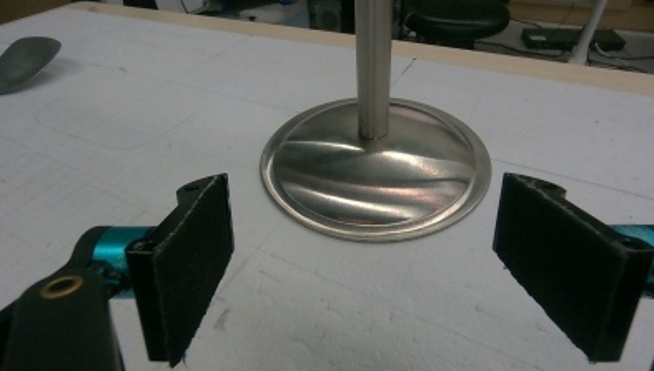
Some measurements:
**Question:** Which one is more in the foreground, the surface at (540, 125) or the surface at (381, 315)?
[1] the surface at (381, 315) [2] the surface at (540, 125)
**Answer:** [1]

**Question:** Which one is more in the foreground, the surface at (250, 296) or the surface at (87, 75)?
[1] the surface at (87, 75) [2] the surface at (250, 296)
**Answer:** [2]

**Question:** Which one is more in the foreground, the surface at (416, 24) or the surface at (265, 19)?
[1] the surface at (416, 24) [2] the surface at (265, 19)
**Answer:** [1]

**Question:** how far apart the surface at (416, 24) and the surface at (381, 315)
[1] 1074 mm [2] 647 mm
**Answer:** [1]

